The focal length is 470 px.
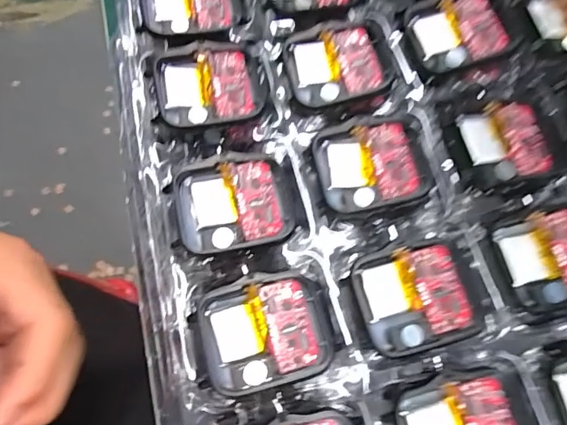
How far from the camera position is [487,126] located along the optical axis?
0.190m

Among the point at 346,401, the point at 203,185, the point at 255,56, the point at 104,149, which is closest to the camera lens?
the point at 346,401

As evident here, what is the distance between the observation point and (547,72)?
7.83 inches

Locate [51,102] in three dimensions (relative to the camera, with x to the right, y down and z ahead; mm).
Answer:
(-526, -249, 1060)

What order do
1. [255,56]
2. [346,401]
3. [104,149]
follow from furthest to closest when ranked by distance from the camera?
[104,149]
[255,56]
[346,401]

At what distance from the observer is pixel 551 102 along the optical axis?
0.195 m

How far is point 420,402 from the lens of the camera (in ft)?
0.508

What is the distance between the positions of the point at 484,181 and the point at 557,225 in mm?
32

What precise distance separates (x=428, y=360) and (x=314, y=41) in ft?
0.453

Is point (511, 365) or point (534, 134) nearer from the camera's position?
point (511, 365)

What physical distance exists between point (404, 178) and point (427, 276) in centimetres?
4.0

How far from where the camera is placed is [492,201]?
179 millimetres

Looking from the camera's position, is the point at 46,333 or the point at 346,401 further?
the point at 46,333

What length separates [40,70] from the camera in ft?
3.576

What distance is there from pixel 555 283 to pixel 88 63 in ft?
3.757

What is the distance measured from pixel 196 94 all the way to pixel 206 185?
43 millimetres

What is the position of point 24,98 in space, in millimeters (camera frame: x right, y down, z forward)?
(-586, -257, 1057)

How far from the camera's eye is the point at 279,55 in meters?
0.206

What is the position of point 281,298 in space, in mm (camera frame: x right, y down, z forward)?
(-1, 31, 168)

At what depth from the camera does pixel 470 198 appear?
17.9 centimetres

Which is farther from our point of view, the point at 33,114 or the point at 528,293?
the point at 33,114

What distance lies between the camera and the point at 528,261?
0.573 feet

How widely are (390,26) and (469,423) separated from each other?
0.535 feet
